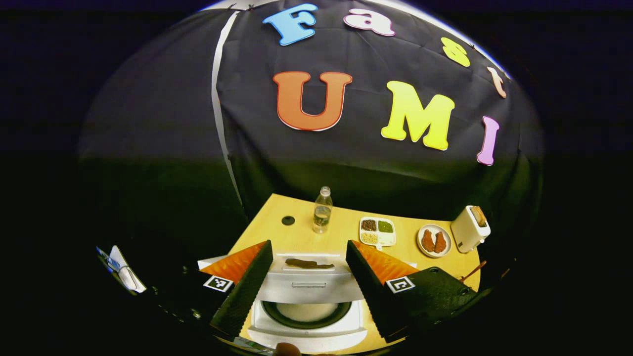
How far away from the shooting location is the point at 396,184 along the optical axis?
26.71 inches

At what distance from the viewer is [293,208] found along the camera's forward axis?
662 millimetres

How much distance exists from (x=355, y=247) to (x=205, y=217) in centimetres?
83.9

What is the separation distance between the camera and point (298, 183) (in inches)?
29.55

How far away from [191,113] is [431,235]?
3.814ft

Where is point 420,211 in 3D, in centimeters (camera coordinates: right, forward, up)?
(58.9, 73.3, -19.9)

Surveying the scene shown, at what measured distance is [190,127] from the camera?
468 mm

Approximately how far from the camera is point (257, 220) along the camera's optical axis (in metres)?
0.582

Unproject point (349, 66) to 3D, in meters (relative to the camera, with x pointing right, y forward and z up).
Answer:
(0.126, 0.428, 0.482)

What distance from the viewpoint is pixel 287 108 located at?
0.562 meters

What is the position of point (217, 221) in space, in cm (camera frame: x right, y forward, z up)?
(-56.4, 74.6, -26.9)

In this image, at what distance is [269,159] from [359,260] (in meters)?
0.663

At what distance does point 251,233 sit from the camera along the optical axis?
0.520 m

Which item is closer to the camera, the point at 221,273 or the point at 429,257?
the point at 221,273

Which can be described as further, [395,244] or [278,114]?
[278,114]

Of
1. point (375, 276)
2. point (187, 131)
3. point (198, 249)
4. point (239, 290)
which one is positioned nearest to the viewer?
point (239, 290)

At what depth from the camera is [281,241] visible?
1.662 ft

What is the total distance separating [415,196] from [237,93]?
3.325 feet

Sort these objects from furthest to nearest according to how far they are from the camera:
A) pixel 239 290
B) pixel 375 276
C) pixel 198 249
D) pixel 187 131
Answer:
pixel 198 249, pixel 187 131, pixel 375 276, pixel 239 290

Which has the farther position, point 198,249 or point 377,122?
point 198,249

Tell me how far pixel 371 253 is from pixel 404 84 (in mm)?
647

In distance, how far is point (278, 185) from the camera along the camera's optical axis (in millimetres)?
785

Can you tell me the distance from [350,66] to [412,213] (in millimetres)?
877
